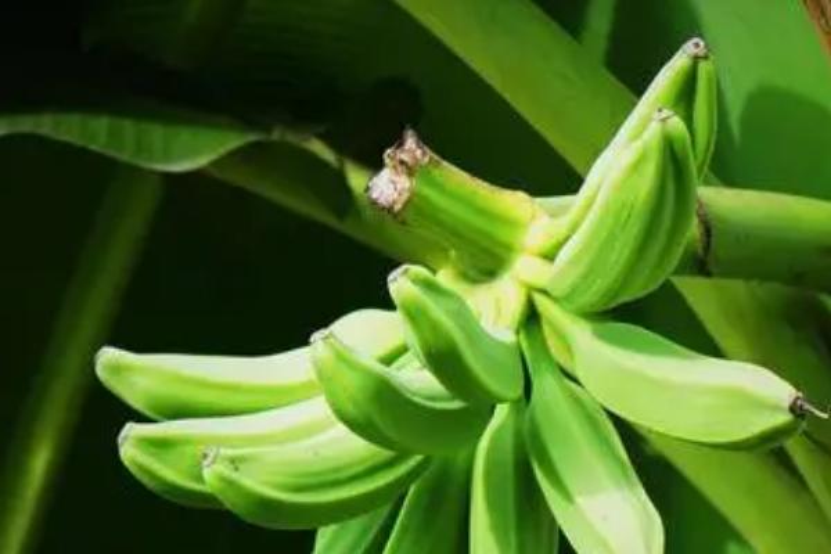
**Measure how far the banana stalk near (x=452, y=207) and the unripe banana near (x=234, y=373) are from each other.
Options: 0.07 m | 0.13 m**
0.13 m

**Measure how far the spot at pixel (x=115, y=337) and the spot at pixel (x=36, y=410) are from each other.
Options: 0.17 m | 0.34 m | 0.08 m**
0.08 m

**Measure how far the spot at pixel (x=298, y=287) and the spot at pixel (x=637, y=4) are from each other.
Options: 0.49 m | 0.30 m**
0.30 m

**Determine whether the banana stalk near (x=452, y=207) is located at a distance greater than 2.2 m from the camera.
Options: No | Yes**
No

